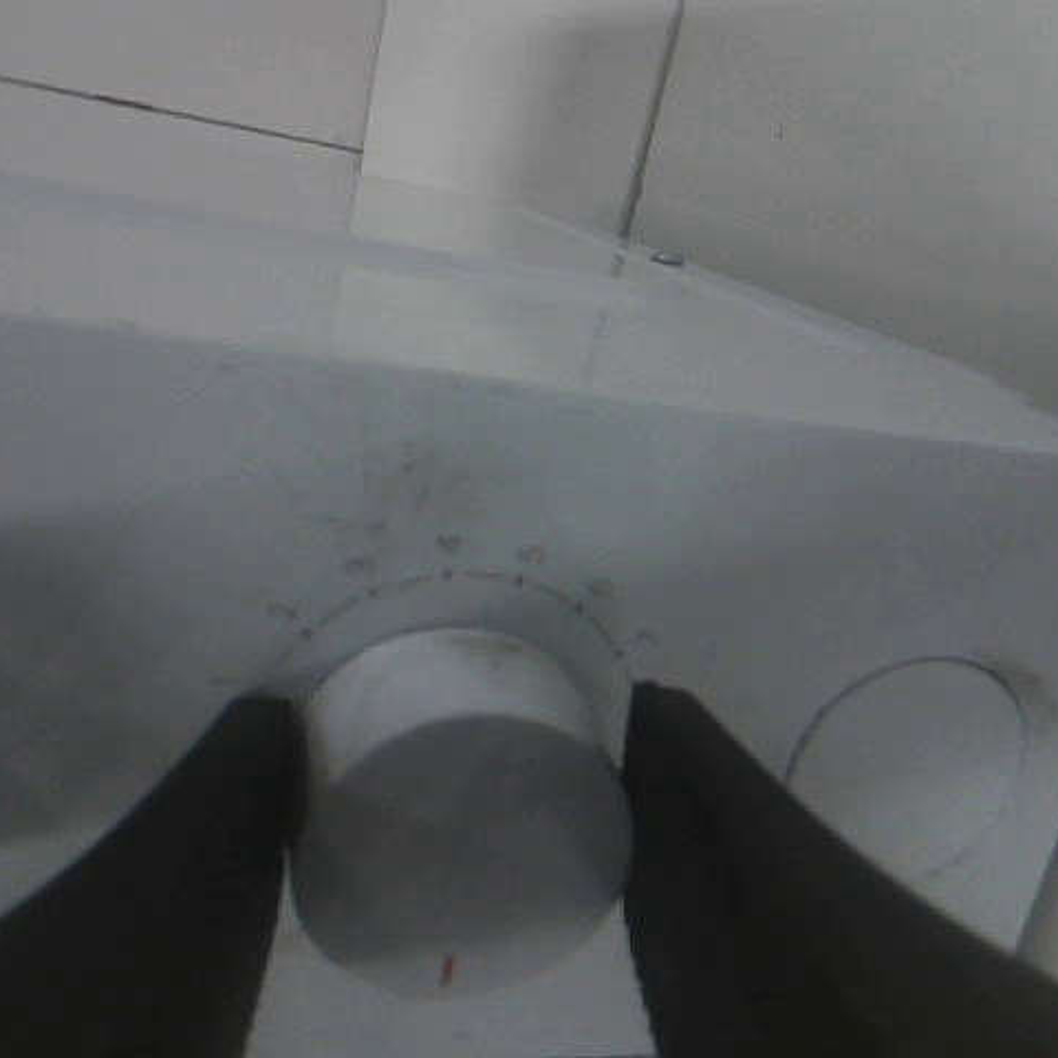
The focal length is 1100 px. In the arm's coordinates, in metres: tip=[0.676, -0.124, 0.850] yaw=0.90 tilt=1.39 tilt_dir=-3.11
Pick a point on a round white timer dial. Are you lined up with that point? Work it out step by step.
Round white timer dial: at (457, 803)
Going straight down, the gripper lands at: (453, 773)
Offset right in the image ≈ 0.009 m
Offset up in the image ≈ -0.005 m
Image right, in the arm's axes = (cos(yaw), sin(yaw)) = (cos(0.90), sin(0.90)) = (0.622, 0.783)
Image up, in the arm's axes = (-sin(yaw), cos(yaw)) = (-0.783, 0.622)
Move = offset right × image right + offset up × image up = 0.009 × (0.622, 0.783) + (-0.005) × (-0.783, 0.622) = (0.010, 0.004) m
New position = tip + move = (0.676, -0.124) + (0.010, 0.004) = (0.686, -0.120) m
Length of the move = √(0.010² + 0.004²) = 0.011 m
Lined up (within 0.02 m)? 0.011 < 0.02, so yes
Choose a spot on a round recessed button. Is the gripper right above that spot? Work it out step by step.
Round recessed button: at (915, 763)
Going straight down, the gripper lands at: (453, 773)
Offset right in the image ≈ -0.004 m
Offset up in the image ≈ 0.006 m
Image right, in the arm's axes = (cos(yaw), sin(yaw)) = (cos(0.90), sin(0.90)) = (0.622, 0.783)
Image up, in the arm's axes = (-sin(yaw), cos(yaw)) = (-0.783, 0.622)
Move = offset right × image right + offset up × image up = -0.004 × (0.622, 0.783) + 0.006 × (-0.783, 0.622) = (-0.007, 0.001) m
New position = tip + move = (0.676, -0.124) + (-0.007, 0.001) = (0.669, -0.123) m
Length of the move = √((-0.007)² + 0.001²) = 0.007 m
Lined up (within 0.02 m)? 0.007 < 0.02, so yes
